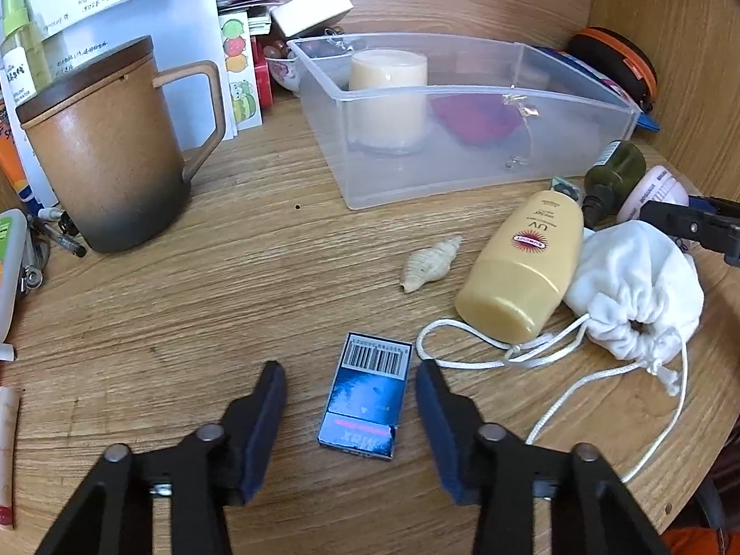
Suppose the image were accidentally flipped horizontally. Would the brown lidded mug then show up to the right or left of the yellow sunscreen bottle at pixel (x=525, y=272)?
=> right
Treated as a south-up map, would the brown lidded mug lie to the north of the yellow sunscreen bottle at pixel (x=525, y=272)?
=> no
Sweeping upward from the bottom border of the picture, would the shell be reached before the brown lidded mug?
=> yes
If image x increased to the left instead, would the x of the brown lidded mug minus the x of the shell be positive or negative?
=> positive
